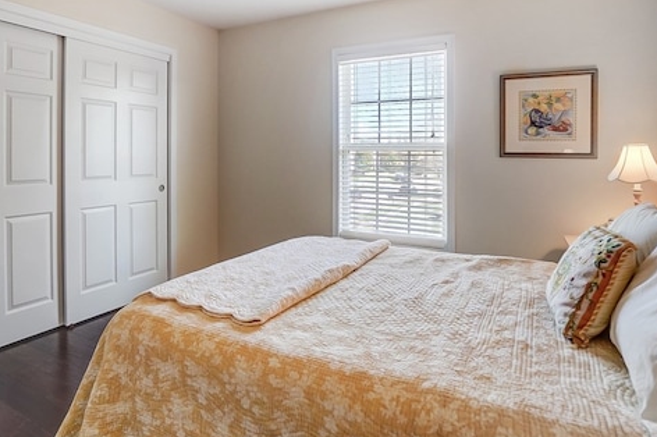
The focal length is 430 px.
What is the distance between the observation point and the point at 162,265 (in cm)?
371

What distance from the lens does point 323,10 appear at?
3.52 m

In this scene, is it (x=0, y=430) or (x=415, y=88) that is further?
(x=415, y=88)

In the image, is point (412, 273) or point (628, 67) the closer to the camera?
point (412, 273)

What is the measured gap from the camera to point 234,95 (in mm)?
4008

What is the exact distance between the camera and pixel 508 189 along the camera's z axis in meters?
3.13

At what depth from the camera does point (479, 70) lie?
3109 millimetres

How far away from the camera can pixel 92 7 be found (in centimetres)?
289

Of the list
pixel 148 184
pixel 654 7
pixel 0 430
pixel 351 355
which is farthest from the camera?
pixel 148 184

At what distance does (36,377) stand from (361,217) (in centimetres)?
245

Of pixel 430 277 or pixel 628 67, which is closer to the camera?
pixel 430 277

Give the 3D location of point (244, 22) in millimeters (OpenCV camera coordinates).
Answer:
(-779, -1802, 3811)

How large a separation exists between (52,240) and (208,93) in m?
1.91

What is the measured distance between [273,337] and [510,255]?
94.7 inches

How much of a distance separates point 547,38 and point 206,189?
3028 millimetres

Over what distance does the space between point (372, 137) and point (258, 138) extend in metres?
1.10

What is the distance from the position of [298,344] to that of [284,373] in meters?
0.12

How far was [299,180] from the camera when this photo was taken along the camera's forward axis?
149 inches

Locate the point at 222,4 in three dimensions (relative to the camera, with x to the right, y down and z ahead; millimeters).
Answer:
(-873, -1747, 3363)

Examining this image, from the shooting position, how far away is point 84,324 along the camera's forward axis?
3042 millimetres

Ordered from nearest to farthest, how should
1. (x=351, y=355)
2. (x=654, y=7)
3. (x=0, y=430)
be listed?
1. (x=351, y=355)
2. (x=0, y=430)
3. (x=654, y=7)

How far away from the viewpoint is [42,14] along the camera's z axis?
259 centimetres

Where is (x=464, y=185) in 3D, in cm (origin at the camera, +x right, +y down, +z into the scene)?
(99, -25, 325)
